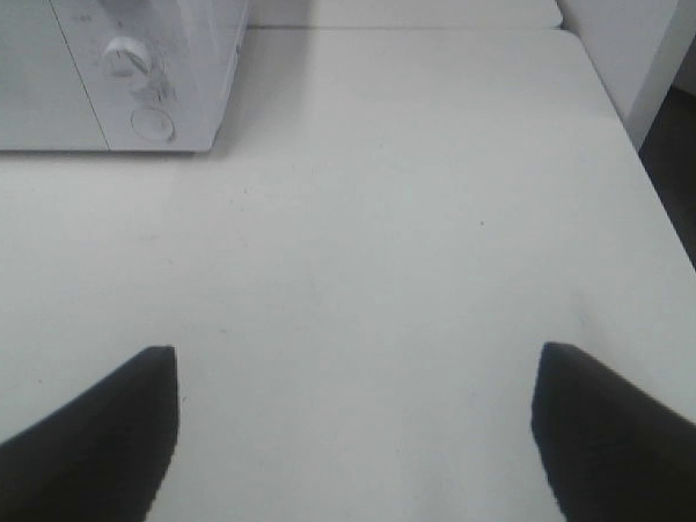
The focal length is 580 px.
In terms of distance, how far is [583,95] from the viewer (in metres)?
0.606

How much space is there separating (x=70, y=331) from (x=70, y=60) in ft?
0.690

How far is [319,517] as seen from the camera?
0.348 meters

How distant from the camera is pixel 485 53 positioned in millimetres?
655

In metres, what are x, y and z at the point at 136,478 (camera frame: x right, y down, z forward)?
(-0.036, 0.036, 0.100)

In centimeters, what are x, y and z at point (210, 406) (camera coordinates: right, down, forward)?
(-9.1, 9.6, 39.1)

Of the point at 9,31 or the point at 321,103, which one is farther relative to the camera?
the point at 321,103

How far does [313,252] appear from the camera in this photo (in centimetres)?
47.1

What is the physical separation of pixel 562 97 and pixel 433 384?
0.368 m

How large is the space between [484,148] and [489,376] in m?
0.243

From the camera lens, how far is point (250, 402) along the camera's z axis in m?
0.392

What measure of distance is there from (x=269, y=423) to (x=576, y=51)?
21.40 inches

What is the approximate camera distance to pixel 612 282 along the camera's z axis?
45.1 cm

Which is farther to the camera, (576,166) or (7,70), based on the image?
(576,166)

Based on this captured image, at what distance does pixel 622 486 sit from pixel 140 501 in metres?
0.078

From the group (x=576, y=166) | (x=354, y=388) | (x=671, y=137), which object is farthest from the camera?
(x=671, y=137)

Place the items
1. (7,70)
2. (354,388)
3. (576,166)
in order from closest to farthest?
(354,388)
(7,70)
(576,166)

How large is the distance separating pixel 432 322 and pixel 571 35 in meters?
0.452

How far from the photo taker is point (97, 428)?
8.7cm

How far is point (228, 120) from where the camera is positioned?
0.578 m

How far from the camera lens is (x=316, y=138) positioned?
0.561 meters

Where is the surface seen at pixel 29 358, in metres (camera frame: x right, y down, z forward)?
(-0.222, 0.067, 0.414)

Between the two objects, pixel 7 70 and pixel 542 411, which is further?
pixel 7 70
